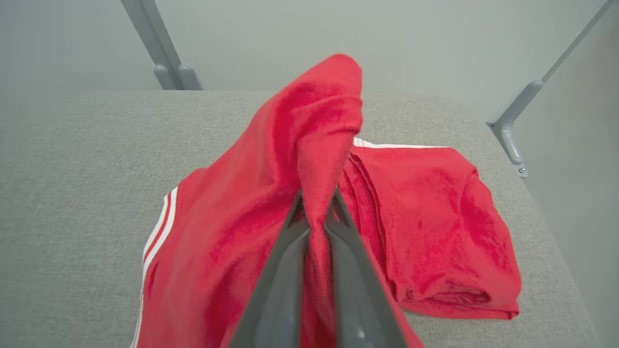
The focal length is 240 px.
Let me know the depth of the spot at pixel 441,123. It's 13.7 inches away.
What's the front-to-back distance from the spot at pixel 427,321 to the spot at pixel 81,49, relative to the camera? About 15.2 inches.
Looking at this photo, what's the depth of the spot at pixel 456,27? It's 20.5 inches away.
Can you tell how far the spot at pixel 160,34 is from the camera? Its depth is about 21.9 inches.
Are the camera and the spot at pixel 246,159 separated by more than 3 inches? Yes.
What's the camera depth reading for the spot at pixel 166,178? Depth: 10.2 inches.
